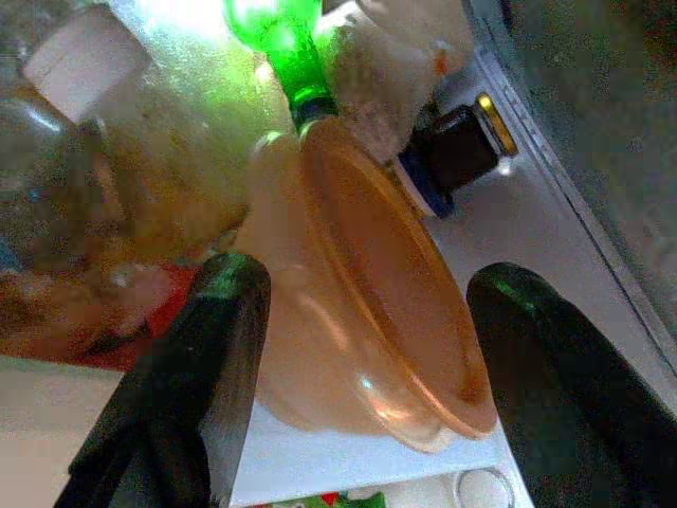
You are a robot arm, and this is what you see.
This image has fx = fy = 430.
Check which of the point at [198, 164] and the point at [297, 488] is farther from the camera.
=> The point at [198, 164]
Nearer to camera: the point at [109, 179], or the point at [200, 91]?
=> The point at [109, 179]
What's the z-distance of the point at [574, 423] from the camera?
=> Roughly 0.062 meters
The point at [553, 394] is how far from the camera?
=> Roughly 0.067 meters
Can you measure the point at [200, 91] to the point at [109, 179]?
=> Roughly 0.104 meters
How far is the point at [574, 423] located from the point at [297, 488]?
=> Roughly 0.105 meters
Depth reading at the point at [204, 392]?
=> Roughly 0.061 meters
